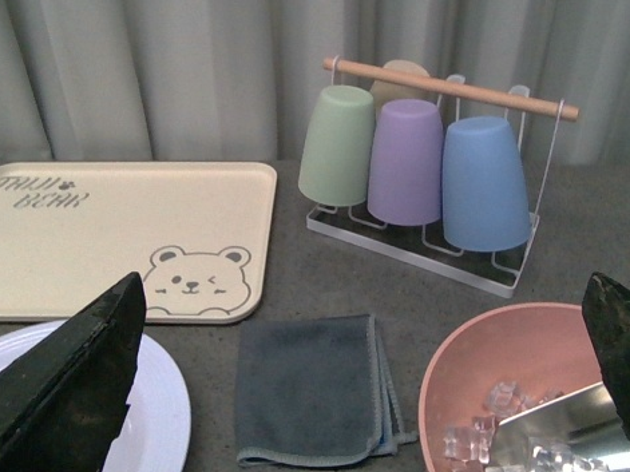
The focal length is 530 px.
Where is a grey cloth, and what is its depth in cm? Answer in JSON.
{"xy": [316, 404], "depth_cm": 40.6}
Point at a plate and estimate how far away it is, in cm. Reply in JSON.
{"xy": [150, 448], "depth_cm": 35.9}
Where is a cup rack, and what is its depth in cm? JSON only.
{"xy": [494, 273], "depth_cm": 52.8}
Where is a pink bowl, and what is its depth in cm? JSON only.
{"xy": [530, 344], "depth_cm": 37.5}
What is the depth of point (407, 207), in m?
0.51
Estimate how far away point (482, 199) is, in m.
0.46
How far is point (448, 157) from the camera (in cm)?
47.9
